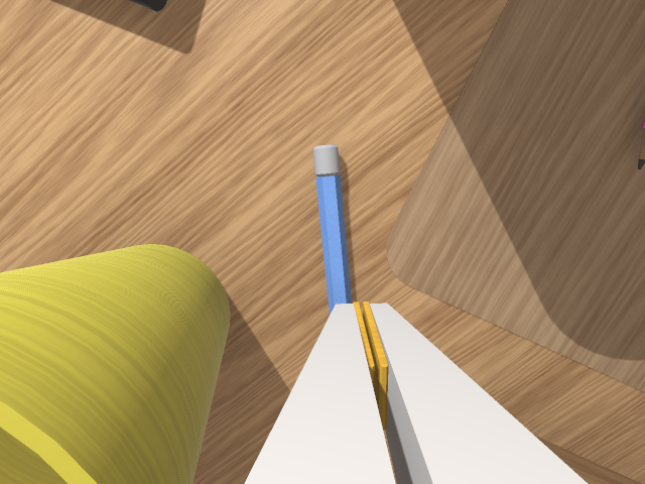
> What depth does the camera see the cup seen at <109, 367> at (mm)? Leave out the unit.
62
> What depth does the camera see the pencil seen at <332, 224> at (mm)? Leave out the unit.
135
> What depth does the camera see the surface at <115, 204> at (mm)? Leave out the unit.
141
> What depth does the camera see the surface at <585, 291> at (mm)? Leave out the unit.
151
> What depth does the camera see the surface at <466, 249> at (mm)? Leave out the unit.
146
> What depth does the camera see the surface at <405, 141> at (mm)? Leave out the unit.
138
